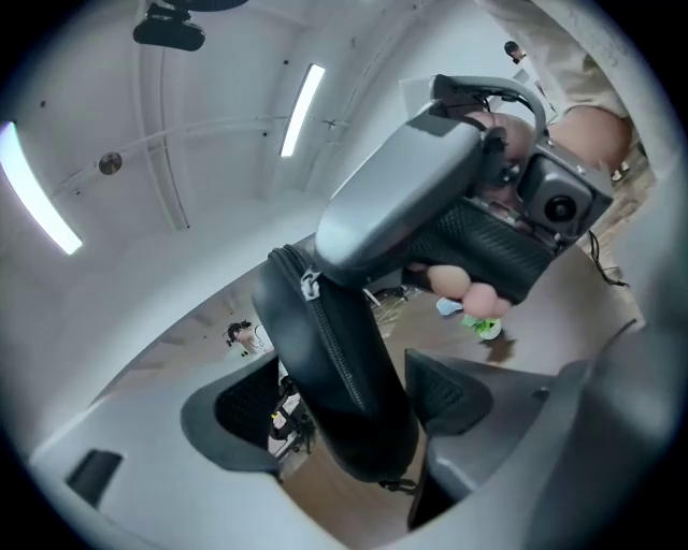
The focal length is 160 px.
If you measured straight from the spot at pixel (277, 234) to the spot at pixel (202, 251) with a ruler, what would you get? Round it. approx. 1.2 m
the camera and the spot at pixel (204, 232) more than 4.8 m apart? nope
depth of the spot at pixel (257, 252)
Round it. approx. 2.4 m
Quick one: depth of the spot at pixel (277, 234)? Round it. approx. 2.7 m
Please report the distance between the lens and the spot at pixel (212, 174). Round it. approx. 1.7 m
